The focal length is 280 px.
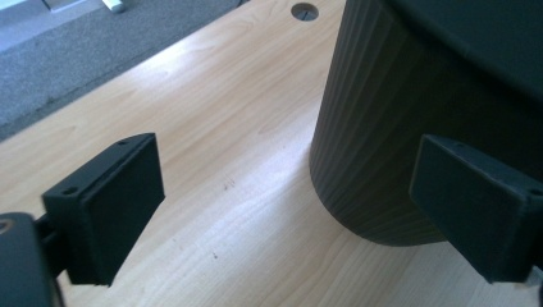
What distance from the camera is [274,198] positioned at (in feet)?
1.088

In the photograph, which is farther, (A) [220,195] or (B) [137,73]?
(B) [137,73]

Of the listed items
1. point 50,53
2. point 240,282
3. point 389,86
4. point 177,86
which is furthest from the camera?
point 50,53

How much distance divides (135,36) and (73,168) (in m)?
1.170

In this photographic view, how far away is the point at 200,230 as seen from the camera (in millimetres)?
312

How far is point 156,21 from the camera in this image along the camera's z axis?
4.378ft

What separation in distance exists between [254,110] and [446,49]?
30.3cm

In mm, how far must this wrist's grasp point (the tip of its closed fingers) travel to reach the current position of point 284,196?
226

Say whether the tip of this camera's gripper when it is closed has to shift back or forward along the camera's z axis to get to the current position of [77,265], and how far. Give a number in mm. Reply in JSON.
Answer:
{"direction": "back", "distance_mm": 47}

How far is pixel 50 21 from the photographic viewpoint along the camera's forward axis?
1305 mm

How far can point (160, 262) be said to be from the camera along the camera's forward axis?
11.61 inches

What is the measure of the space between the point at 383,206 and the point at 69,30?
1.607 metres

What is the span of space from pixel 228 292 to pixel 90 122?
28.3 centimetres

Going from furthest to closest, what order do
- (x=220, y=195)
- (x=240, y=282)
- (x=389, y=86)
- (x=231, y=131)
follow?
(x=231, y=131) → (x=220, y=195) → (x=240, y=282) → (x=389, y=86)

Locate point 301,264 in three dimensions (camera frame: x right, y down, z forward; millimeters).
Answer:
(34, 121, 300)

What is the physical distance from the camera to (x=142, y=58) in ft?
4.027

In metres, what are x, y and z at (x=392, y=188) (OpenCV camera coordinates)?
(0.083, 0.024, 0.188)

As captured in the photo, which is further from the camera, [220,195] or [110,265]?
[220,195]

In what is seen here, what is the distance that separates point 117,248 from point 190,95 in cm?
34.7

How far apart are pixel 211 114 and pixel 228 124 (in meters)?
0.029

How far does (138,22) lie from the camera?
132.6cm

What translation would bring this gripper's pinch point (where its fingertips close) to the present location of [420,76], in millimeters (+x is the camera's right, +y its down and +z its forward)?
(51, -38, 0)

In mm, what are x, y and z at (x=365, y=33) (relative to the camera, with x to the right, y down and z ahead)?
(46, -58, 134)

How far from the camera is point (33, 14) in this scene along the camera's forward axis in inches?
51.27

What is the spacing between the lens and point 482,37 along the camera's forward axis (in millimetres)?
93

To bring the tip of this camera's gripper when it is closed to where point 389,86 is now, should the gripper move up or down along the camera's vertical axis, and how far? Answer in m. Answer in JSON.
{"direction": "up", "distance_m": 0.039}

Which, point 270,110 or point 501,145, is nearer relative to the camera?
point 501,145
